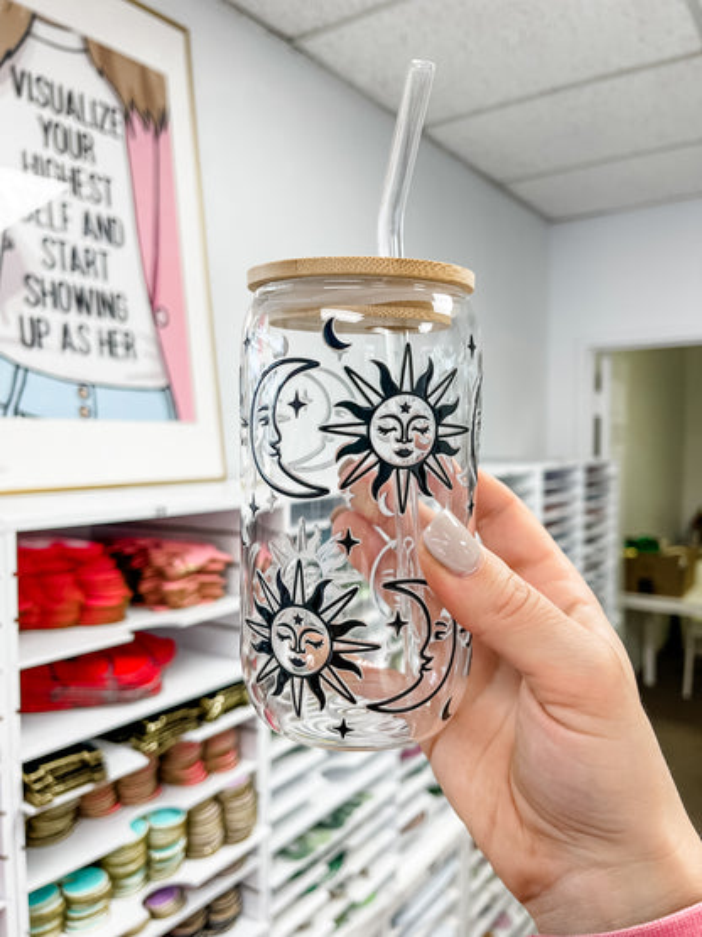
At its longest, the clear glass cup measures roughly 5.9 inches.
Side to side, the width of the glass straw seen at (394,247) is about 0.3 inches.
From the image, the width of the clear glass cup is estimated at 2.7 inches.
